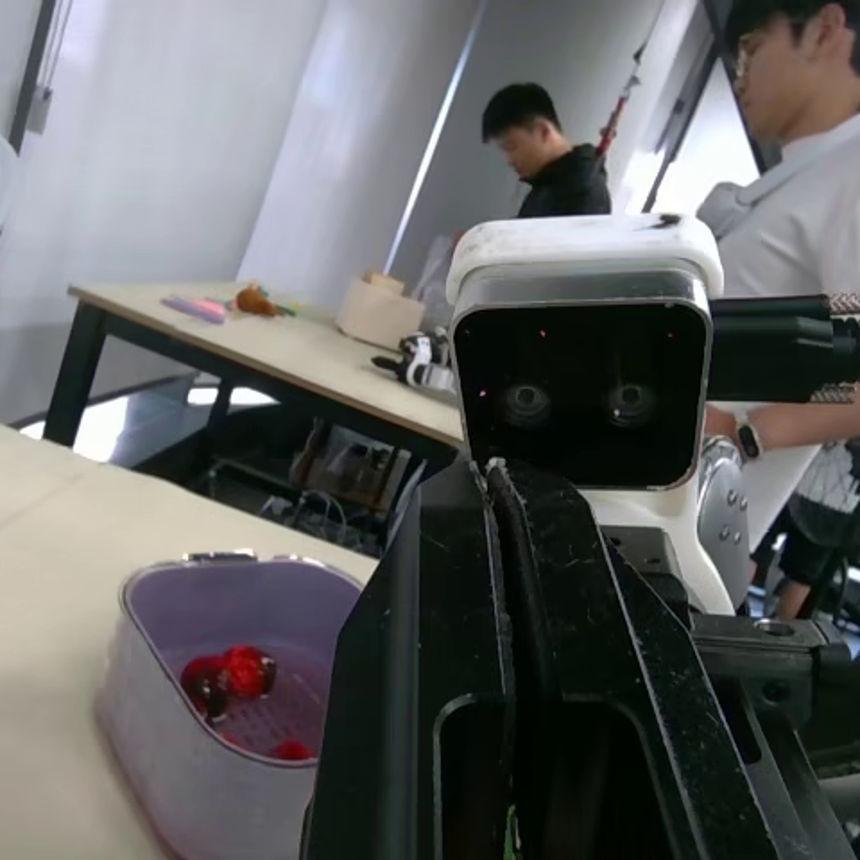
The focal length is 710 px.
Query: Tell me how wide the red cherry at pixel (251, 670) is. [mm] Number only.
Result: 26
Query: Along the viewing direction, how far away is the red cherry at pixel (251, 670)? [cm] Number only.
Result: 38.5
